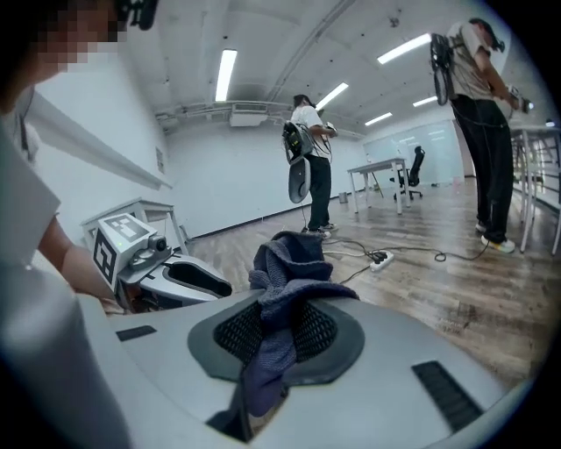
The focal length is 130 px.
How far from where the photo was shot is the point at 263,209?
3.74 m

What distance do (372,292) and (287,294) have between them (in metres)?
0.73

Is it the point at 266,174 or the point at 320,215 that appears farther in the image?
the point at 266,174

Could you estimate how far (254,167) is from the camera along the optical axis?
3452mm

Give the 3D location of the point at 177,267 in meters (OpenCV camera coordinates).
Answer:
(-0.150, 0.066, 0.163)

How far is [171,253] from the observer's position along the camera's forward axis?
0.18 m

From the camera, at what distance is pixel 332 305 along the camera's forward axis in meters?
0.07

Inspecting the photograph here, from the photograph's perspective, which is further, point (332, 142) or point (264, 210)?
point (332, 142)

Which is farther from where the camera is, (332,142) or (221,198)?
(332,142)

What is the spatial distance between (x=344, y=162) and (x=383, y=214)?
3881mm

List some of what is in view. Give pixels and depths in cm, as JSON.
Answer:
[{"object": "cloth", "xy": [285, 262], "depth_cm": 10.0}]

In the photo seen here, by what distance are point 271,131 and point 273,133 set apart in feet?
0.31

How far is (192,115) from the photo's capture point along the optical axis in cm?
217.6

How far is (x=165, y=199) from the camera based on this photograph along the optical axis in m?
2.33

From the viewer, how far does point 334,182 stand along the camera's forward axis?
457.9cm

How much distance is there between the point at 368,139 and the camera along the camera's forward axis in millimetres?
4571

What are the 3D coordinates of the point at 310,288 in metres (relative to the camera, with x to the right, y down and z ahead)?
(0.021, 0.042, 0.079)

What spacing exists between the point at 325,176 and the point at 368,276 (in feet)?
3.31
